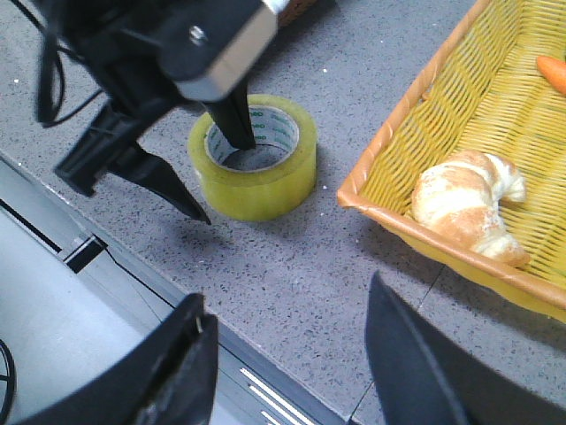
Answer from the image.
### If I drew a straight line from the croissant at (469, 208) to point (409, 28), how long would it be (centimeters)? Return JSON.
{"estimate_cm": 32.4}

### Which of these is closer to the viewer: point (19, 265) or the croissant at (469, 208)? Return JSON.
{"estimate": "croissant at (469, 208)"}

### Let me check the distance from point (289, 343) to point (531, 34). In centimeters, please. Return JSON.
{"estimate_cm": 42.8}

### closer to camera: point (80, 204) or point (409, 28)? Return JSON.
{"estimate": "point (80, 204)"}

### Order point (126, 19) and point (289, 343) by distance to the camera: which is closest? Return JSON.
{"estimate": "point (126, 19)"}

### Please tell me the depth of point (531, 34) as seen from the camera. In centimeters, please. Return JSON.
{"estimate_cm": 48.2}

